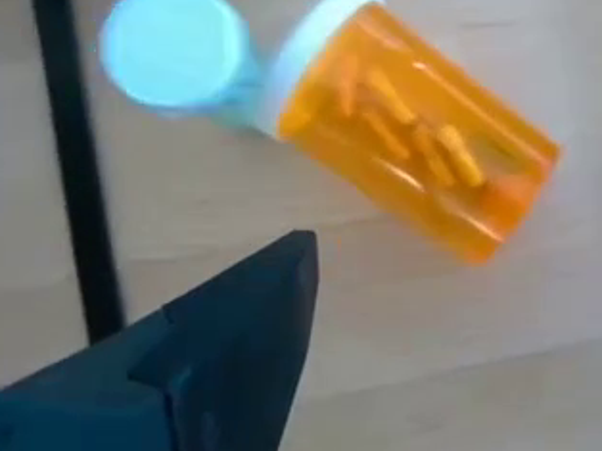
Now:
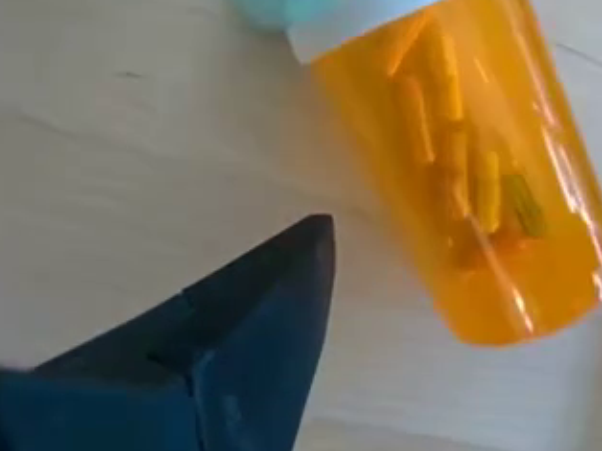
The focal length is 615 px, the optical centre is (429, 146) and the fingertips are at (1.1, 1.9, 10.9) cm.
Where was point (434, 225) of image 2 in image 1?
[415, 204]
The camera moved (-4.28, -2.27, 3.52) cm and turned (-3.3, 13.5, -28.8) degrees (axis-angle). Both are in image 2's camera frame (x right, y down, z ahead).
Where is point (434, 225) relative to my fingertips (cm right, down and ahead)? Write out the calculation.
In image 1: (415, 204)
Lens distortion: small
With the camera's turn undone = (415, 204) rotated by (3.3, -13.5, 28.8) degrees = (254, 120)
Disparity in x = 254 - 434 = -180 px
Pixels from centre = 254 - 429 = -175 px
Depth = (focal length × move right - pixels from centre × move ahead) / disparity = (615 × (-4.28) - (-175) × 3.52) / (-180) = (-2632.2 - (-616)) / (-180) = -2016.2 / (-180) = 11.2 cm
Right of the camera = (x - centre x) × depth / focal length = (434 - 429) × 11.2 / 615 = 0.1 cm
Down from the camera = (y - centre y) × depth / focal length = (225 - 146) × 11.2 / 615 = 1.4 cm
From the fingertips = (right, down, depth) - fingertips = (0.1, 1.4, 11.2) - (1.1, 1.9, 10.9) = (-1.0, -0.5, 0.3) cm
Is that point where the fingertips would close? yes
